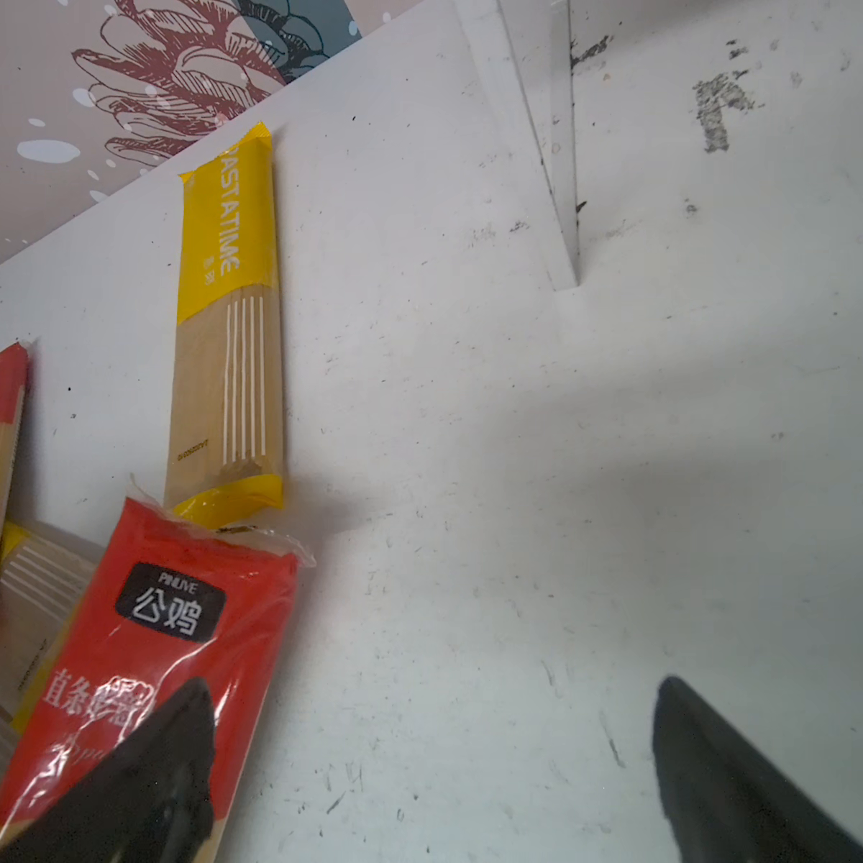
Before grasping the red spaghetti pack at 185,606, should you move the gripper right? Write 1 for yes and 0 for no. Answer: 0
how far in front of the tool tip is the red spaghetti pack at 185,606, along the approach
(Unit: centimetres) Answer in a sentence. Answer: To be level with the red spaghetti pack at 185,606, the gripper must still advance 8.6cm.
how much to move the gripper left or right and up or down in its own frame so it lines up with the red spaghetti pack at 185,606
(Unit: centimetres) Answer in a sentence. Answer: The in-plane displacement from the gripper axis to the red spaghetti pack at 185,606 amounts to 10.0cm to the left and 6.5cm down.
